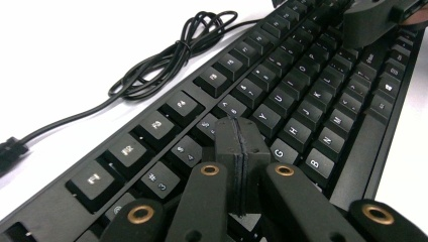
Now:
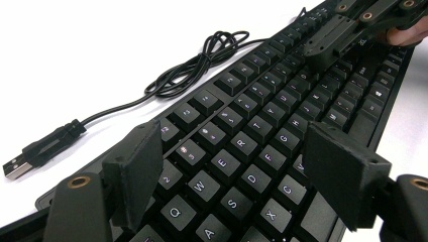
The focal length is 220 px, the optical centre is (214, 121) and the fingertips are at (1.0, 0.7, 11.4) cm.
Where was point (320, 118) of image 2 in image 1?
[321, 123]
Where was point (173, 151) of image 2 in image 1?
[137, 180]
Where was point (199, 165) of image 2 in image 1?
[171, 198]
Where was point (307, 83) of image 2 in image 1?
[306, 77]
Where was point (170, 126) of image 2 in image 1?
[134, 145]
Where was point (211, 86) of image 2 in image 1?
[189, 85]
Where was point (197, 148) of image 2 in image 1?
[169, 174]
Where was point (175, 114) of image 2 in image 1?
[141, 127]
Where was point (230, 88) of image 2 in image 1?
[213, 87]
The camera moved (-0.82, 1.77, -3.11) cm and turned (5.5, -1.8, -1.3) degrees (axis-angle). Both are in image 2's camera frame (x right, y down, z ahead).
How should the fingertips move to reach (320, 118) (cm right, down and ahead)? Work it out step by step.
Match in image 1: (321, 123)
Lens distortion: small
Corrected for the turn = (321, 123) rotated by (-5.5, 1.8, 1.3) degrees = (330, 147)
Parallax in y = 147 − 118 = 29 px
Pixels from centre = 147 − 121 = 26 px
Depth = (focal length × move down − pixels from centre × move ahead) / parallax = (220 × 1.77 − 26 × (-3.11)) / 29 = (389.4 − (-80.86)) / 29 = 470.26 / 29 = 16.2 cm
Right of the camera = (x − centre x) × depth / focal length = (320 − 214) × 16.2 / 220 = 7.8 cm
Down from the camera = (y − centre y) × depth / focal length = (118 − 121) × 16.2 / 220 = -0.2 cm
From the fingertips = (right, down, depth) − fingertips = (7.8, -0.2, 16.2) − (1.0, 0.7, 11.4) = (6.8, -0.9, 4.8) cm
Between the fingers? no
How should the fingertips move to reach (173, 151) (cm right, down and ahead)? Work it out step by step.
Match in image 1: (137, 180)
Lens distortion: small
Corrected for the turn = (137, 180) rotated by (-5.5, 1.8, 1.3) degrees = (141, 201)
Parallax in y = 201 − 151 = 50 px
Pixels from centre = 201 − 121 = 80 px
Depth = (focal length × move down − pixels from centre × move ahead) / parallax = (220 × 1.77 − 80 × (-3.11)) / 50 = (389.4 − (-248.8)) / 50 = 638.2 / 50 = 12.8 cm
Right of the camera = (x − centre x) × depth / focal length = (173 − 214) × 12.8 / 220 = -2.4 cm
Down from the camera = (y − centre y) × depth / focal length = (151 − 121) × 12.8 / 220 = 1.7 cm
From the fingertips = (right, down, depth) − fingertips = (-2.4, 1.7, 12.8) − (1.0, 0.7, 11.4) = (-3.4, 1.0, 1.4) cm
Between the fingers? maybe
